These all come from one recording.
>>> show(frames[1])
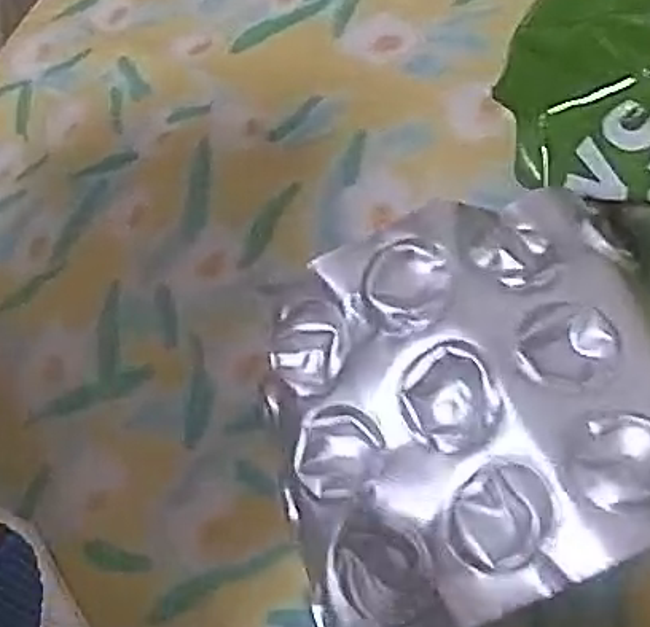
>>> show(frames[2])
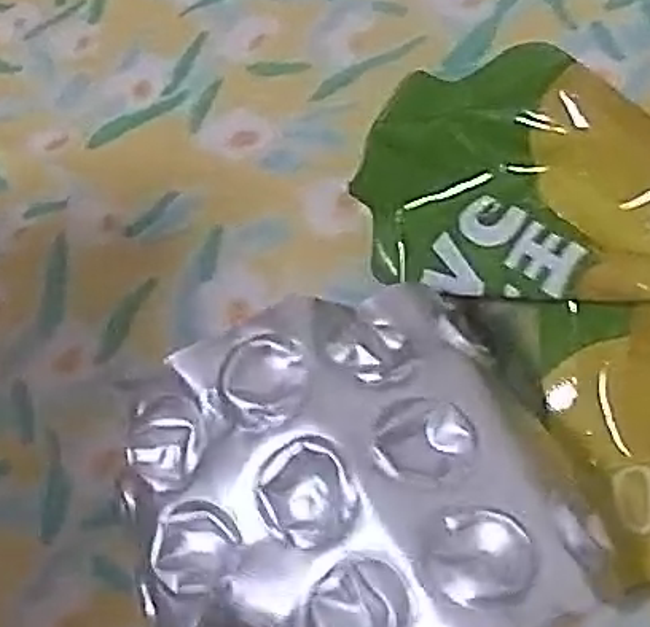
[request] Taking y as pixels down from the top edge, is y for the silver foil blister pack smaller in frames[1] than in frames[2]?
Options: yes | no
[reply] yes
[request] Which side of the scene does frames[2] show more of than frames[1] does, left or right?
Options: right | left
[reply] right
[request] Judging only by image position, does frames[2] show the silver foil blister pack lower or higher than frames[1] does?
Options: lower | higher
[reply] lower
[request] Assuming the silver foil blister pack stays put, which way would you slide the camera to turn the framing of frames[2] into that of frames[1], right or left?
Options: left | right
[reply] left
